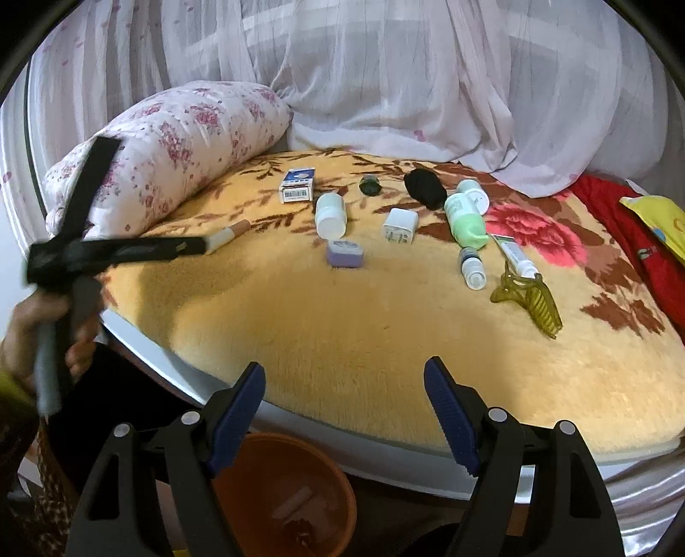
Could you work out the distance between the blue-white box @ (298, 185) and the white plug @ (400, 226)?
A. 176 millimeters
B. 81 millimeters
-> A.
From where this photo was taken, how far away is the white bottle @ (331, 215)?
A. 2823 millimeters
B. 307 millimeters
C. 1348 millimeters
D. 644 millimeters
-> B.
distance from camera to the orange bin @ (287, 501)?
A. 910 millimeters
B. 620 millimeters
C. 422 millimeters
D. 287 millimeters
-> C.
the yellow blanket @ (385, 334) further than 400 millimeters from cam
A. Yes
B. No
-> B.
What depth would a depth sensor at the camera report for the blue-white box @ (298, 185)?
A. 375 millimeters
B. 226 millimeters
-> A.
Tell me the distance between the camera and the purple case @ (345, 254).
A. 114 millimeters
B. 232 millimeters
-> B.
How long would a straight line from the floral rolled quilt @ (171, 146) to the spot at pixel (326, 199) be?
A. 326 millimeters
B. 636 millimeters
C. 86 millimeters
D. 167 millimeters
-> A.
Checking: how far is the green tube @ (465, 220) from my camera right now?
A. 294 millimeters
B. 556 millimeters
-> A.
